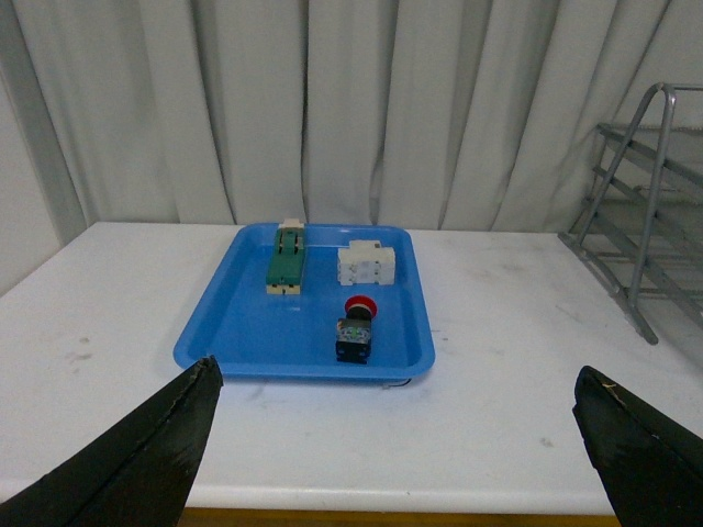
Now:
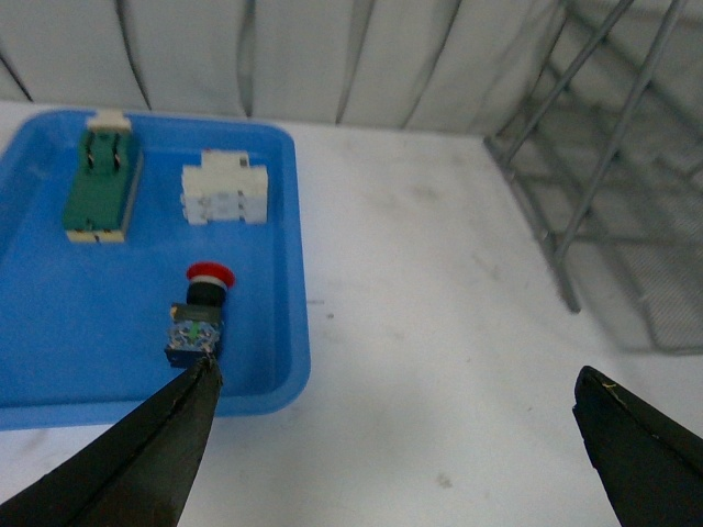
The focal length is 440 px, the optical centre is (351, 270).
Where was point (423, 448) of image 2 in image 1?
[526, 421]
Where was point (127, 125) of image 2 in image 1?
[302, 227]
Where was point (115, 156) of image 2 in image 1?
[296, 244]
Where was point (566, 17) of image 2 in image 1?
[605, 138]
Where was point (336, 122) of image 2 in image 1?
[438, 228]
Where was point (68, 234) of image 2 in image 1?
[267, 288]
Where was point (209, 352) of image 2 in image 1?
[365, 344]
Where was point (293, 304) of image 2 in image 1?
[419, 321]
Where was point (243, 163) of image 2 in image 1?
[377, 246]
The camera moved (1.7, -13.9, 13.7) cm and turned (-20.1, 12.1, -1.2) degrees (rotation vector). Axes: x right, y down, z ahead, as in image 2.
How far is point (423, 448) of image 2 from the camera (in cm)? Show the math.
In image 1: (526, 421)
Lens distortion: small
With the camera's turn undone = (526, 421) rotated by (20.1, -12.1, 1.2) degrees = (417, 259)
Parallax in y = 259 − 448 = -189 px
Pixels from centre = 259 − 270 = -11 px
Depth = (focal length × move down − pixels from centre × move ahead) / parallax = (440 × (-13.9) − (-11) × 13.7) / (-189) = (-6116 − (-150.7)) / (-189) = -5965.3 / (-189) = 31.6 cm
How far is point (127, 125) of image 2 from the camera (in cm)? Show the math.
In image 1: (302, 227)
Lens distortion: small
With the camera's turn undone = (302, 227) rotated by (20.1, -12.1, 1.2) degrees = (195, 49)
Parallax in y = 49 − 125 = -76 px
Pixels from centre = 49 − 270 = -221 px
Depth = (focal length × move down − pixels from centre × move ahead) / parallax = (440 × (-13.9) − (-221) × 13.7) / (-76) = (-6116 − (-3027.7)) / (-76) = -3088.3 / (-76) = 40.6 cm
